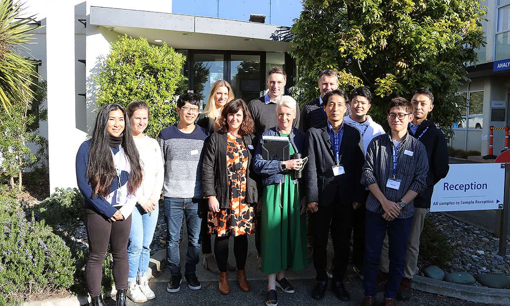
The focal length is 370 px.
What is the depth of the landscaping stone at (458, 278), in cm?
414.1
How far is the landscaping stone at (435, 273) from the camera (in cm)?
421.1
